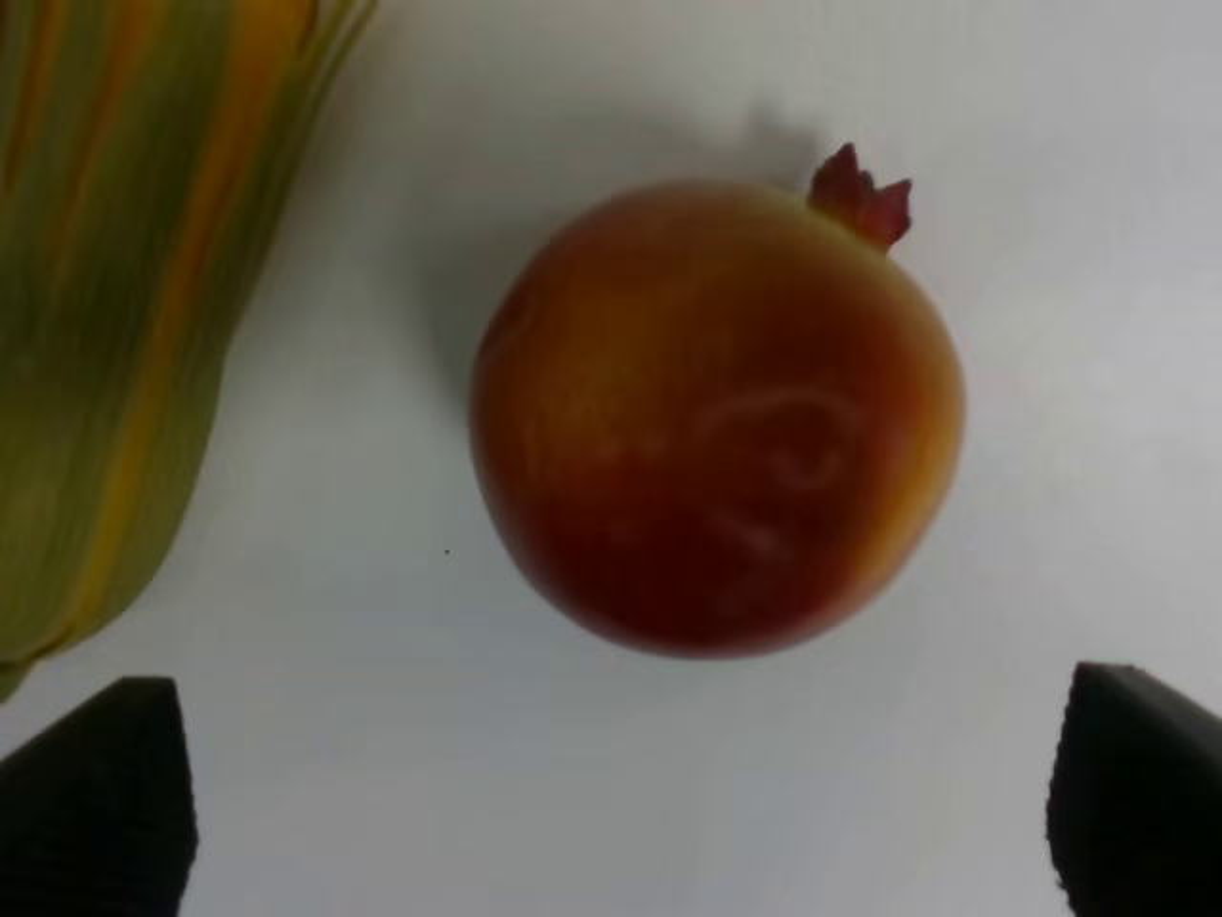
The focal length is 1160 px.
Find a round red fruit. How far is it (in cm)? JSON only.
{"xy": [716, 415], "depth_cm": 15.5}
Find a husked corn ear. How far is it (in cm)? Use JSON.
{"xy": [132, 289], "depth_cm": 19.5}
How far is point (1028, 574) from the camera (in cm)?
23.7
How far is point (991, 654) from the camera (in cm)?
24.2
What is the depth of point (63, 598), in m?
0.21
